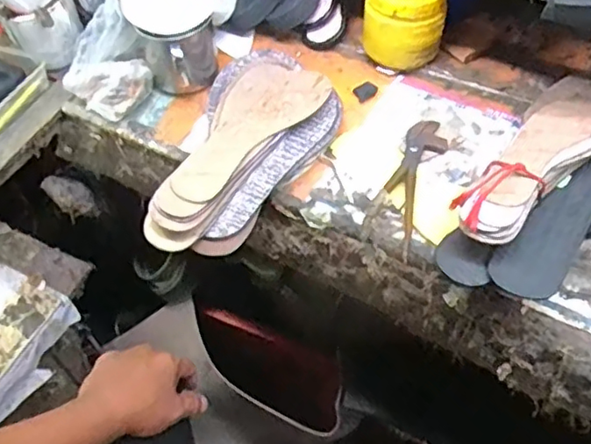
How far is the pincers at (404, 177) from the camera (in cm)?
63.3
